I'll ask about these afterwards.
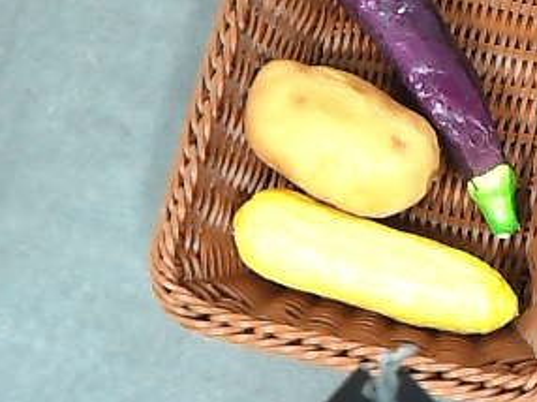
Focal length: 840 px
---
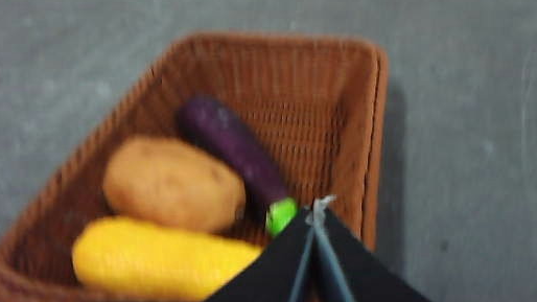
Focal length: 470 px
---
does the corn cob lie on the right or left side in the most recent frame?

left

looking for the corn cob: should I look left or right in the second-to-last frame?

right

